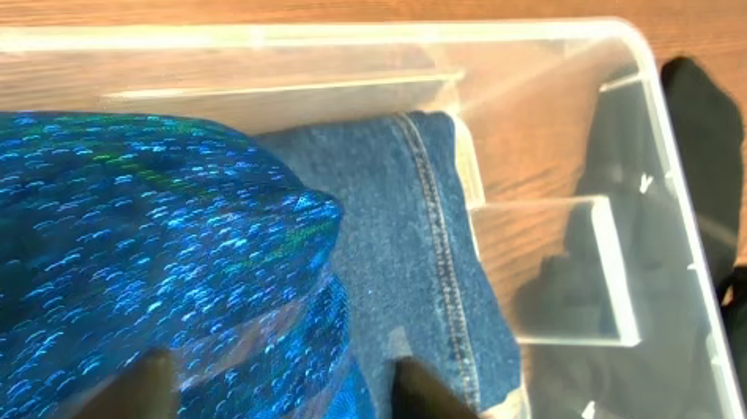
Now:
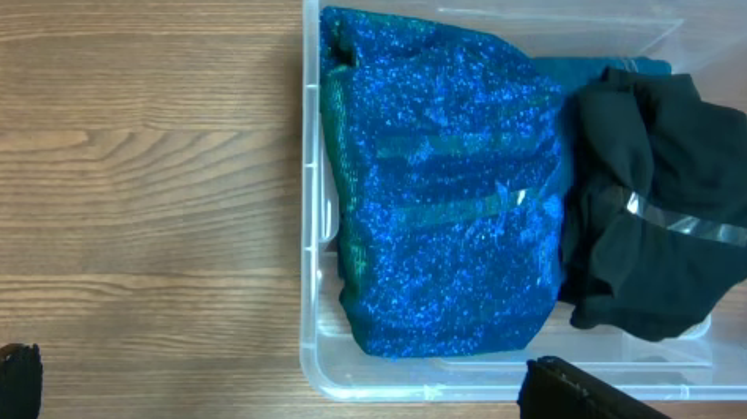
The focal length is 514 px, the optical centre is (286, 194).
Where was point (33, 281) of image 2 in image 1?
out of view
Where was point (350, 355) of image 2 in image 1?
out of view
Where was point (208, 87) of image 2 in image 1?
out of view
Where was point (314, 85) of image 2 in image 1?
out of view
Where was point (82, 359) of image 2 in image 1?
out of view
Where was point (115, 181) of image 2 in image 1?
out of view
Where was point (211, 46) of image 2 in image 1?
out of view
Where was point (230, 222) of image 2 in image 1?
out of view
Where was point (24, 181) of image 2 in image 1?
out of view
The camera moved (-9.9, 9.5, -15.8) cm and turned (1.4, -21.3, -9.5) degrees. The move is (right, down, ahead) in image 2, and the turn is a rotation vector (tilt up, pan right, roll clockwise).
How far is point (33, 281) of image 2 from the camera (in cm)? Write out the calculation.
Same point in image 1: out of view, so can't triangulate
Estimated depth ≈ 42.4 cm
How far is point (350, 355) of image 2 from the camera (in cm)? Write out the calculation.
Same point in image 1: out of view, so can't triangulate
Estimated depth ≈ 35.9 cm
